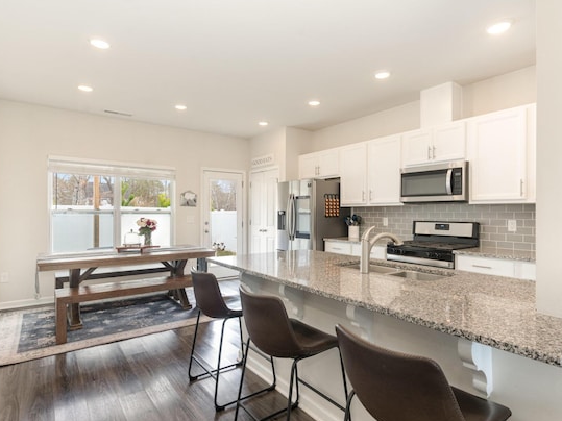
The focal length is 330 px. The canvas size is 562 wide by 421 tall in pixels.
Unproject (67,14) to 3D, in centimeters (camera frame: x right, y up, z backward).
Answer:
(-154, 141, -244)

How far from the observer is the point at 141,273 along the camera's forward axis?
14.6ft

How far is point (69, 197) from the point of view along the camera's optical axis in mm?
4779

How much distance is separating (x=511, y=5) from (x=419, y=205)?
2.24 m

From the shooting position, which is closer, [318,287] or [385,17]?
[318,287]

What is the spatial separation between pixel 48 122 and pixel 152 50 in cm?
257

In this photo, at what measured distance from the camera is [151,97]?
13.6 feet

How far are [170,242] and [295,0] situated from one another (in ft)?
14.0

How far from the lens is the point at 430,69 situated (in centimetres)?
324

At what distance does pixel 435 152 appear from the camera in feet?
11.6

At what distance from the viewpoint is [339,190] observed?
4.77 meters

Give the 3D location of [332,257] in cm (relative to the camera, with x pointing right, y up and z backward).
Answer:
(39, -37, -256)

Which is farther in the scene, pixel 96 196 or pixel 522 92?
pixel 96 196

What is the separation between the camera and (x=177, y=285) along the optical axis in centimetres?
403

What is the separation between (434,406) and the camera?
2.93 feet

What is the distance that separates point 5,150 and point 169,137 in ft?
6.89

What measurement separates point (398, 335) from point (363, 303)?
34cm

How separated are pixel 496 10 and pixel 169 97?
11.2ft

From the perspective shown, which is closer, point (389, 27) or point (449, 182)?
point (389, 27)

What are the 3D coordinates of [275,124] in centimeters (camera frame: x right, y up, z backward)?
(-8, 137, -533)

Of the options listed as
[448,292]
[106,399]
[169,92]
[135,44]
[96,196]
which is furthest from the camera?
[96,196]

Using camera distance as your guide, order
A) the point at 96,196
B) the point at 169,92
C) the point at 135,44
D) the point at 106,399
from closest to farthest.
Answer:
the point at 106,399, the point at 135,44, the point at 169,92, the point at 96,196

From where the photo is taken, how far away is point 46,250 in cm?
453
